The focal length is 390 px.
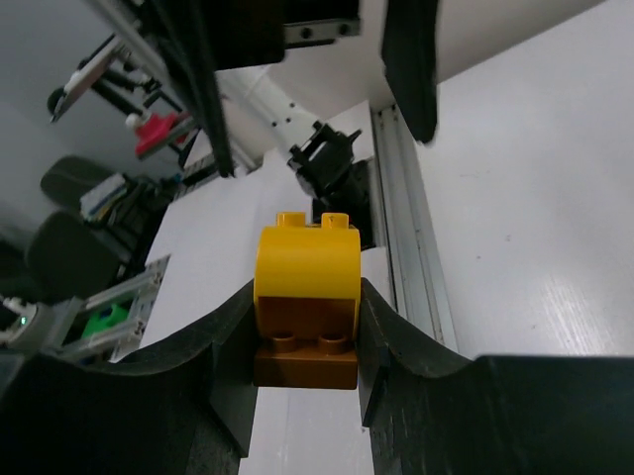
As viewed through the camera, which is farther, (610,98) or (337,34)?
(610,98)

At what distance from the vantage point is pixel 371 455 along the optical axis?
0.08 meters

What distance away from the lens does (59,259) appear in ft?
5.83

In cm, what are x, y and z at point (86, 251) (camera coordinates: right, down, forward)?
(-120.1, 8.6, 193.5)

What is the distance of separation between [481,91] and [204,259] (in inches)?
23.51

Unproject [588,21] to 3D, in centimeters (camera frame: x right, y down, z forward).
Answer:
(41.1, -33.4, 60.1)

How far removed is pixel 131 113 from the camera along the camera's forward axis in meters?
1.38

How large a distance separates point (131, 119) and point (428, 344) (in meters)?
1.53

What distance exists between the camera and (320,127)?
1.715 ft

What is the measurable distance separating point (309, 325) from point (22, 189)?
116.41 inches

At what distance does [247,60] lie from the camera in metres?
0.20

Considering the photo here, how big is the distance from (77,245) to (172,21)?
6.934 feet

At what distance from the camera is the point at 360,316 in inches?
4.51

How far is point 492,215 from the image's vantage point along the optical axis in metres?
0.48

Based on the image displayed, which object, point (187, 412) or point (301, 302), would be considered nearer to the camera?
point (187, 412)

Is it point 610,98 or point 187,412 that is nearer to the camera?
point 187,412

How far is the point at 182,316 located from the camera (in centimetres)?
70.7

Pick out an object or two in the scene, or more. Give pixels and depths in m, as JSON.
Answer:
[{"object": "brown brick", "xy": [305, 361], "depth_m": 0.116}, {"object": "rounded yellow brick", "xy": [305, 260], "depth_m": 0.118}]
